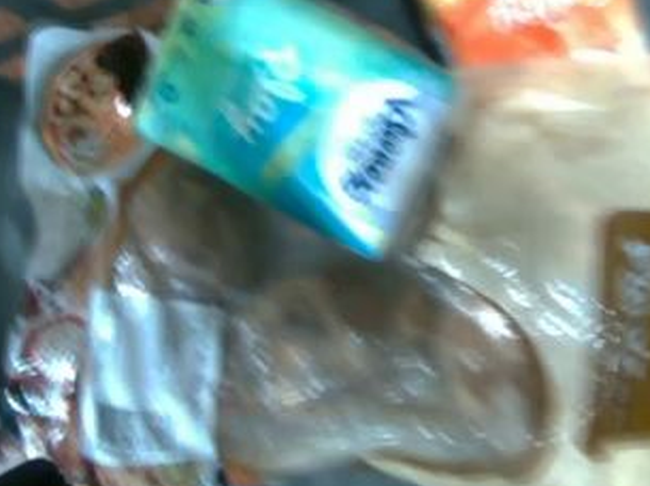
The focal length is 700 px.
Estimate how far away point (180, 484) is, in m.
0.20
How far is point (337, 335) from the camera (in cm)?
19.5
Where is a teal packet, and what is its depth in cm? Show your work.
Location: (293, 103)
Edge pixels: (165, 33), (427, 174)
Size in the image = √((427 - 165)² + (174 - 33)²) = 298 px
True size ≈ 7.4 cm
Distance = focal length · true size / size in the image = 700 · 7.4 / 298 = 17.4 cm
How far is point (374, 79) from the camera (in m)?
0.16
